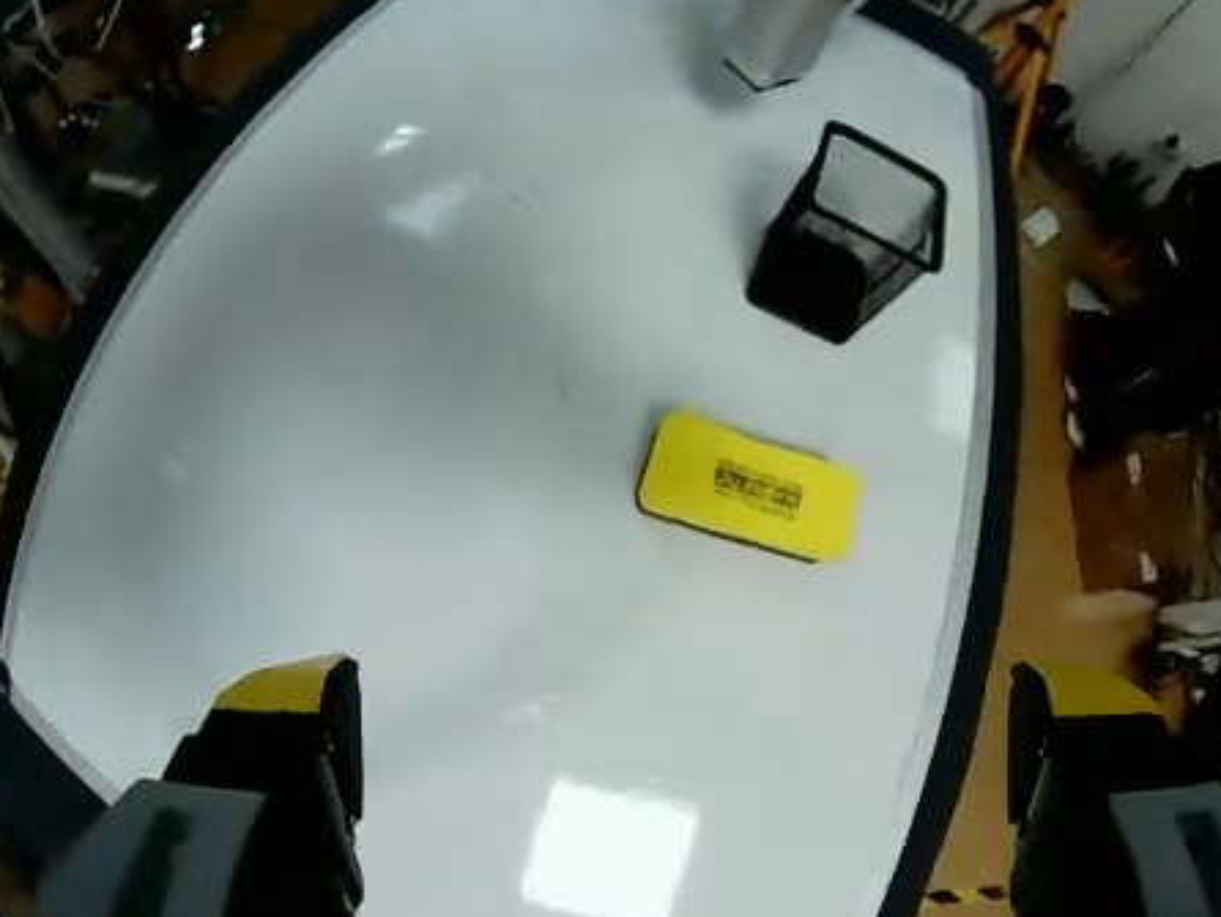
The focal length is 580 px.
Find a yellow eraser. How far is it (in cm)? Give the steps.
Location: (715, 477)
Edges: (737, 537), (768, 443)
Size in pixels = √((768 - 737)² + (537 - 443)²) = 99 px
Real size ≈ 5.0 cm
Depth = focal length × real size / size in pixels = 580 × 5.0 / 99 = 29.3 cm
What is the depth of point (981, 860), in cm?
97.3
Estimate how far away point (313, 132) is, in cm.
31.1
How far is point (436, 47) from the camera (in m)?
0.359
